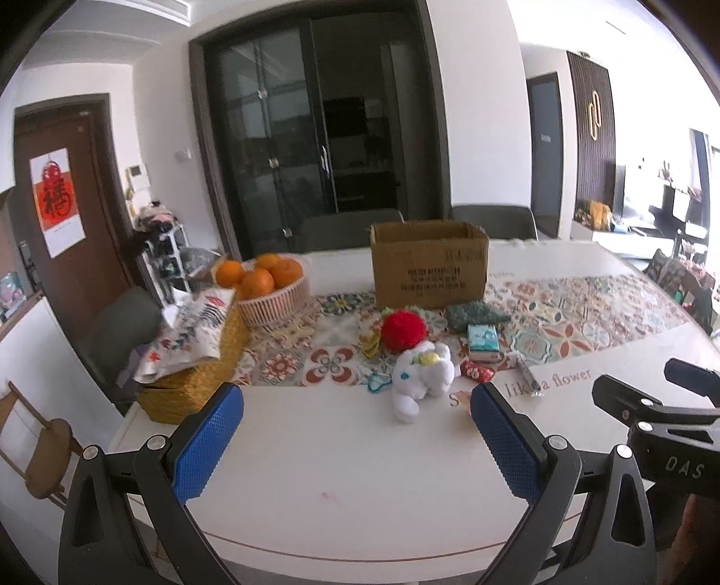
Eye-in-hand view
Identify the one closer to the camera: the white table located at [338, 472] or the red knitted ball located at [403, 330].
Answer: the white table
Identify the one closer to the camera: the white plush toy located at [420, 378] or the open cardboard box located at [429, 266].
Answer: the white plush toy
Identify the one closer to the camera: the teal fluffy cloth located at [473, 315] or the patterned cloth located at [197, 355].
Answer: the patterned cloth
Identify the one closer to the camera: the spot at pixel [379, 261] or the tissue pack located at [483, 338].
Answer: the tissue pack located at [483, 338]
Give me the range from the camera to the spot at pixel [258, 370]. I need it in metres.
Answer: 0.478 metres
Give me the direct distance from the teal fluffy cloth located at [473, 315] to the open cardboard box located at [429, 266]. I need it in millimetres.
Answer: 127 millimetres
